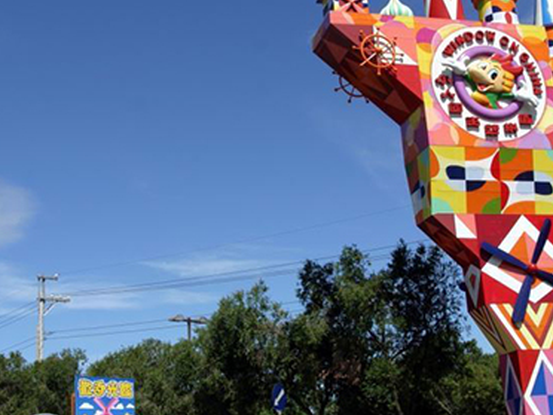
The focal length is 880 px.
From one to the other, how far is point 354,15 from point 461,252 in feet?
32.7

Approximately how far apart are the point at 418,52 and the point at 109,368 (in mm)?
38842

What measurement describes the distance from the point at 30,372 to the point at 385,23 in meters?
39.2

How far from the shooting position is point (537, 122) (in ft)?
115

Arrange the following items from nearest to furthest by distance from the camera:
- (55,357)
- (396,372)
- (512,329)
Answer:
(512,329)
(396,372)
(55,357)

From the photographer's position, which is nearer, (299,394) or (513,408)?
(513,408)

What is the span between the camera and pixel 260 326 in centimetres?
4286

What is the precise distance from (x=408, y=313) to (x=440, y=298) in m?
1.68

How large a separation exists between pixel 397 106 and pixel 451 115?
2.17 meters

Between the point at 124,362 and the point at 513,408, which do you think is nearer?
the point at 513,408

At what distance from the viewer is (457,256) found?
3396 centimetres

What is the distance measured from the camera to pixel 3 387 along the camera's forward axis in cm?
6227

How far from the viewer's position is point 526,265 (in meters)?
33.5

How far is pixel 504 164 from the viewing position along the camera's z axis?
34.1 m

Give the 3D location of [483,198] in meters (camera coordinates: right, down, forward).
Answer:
(7.87, -0.34, 33.65)

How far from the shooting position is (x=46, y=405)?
195ft

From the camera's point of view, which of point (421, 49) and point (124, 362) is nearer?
point (421, 49)

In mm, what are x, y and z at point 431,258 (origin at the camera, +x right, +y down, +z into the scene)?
(7070, 2299, 40313)

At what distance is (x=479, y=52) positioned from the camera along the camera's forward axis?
35.3 meters

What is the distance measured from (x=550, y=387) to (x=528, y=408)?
125 cm

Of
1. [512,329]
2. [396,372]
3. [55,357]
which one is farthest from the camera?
[55,357]

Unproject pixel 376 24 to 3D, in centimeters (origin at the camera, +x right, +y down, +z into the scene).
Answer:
(389, -710, 3422)

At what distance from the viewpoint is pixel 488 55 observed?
35.5 meters
